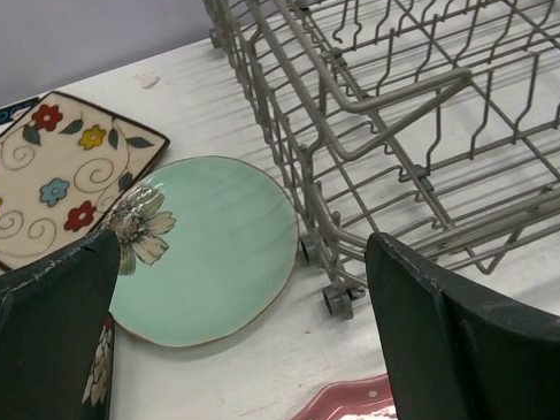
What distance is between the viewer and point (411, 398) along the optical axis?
108 millimetres

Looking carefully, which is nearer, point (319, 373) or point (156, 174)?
point (319, 373)

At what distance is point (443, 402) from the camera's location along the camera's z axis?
0.294 ft

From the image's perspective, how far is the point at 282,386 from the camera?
1.204 feet

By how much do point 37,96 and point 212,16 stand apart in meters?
0.278

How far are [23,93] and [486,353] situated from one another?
0.673 m

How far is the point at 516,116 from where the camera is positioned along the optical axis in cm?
48.2

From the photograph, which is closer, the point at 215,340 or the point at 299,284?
the point at 215,340

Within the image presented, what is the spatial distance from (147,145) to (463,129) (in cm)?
34.5

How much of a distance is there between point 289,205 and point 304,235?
3.7 centimetres

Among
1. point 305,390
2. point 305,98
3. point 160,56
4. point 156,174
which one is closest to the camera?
point 305,98

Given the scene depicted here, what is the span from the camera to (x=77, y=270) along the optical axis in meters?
0.117

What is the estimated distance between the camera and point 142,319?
39.8 cm

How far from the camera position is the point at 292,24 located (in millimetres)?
245

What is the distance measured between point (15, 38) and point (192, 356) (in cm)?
44.6

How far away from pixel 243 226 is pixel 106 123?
22.9cm

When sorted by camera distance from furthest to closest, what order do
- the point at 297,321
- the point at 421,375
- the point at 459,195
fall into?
the point at 459,195, the point at 297,321, the point at 421,375

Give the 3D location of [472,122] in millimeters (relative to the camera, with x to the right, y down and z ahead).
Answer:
(203, -93, 483)

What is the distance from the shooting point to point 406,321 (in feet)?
0.361

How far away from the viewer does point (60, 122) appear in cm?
54.7

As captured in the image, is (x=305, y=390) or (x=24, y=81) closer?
(x=305, y=390)

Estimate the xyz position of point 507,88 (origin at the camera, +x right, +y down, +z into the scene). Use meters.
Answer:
(0.251, -0.135, 0.504)

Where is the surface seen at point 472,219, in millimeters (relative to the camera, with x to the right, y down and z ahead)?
(177, 8, 426)
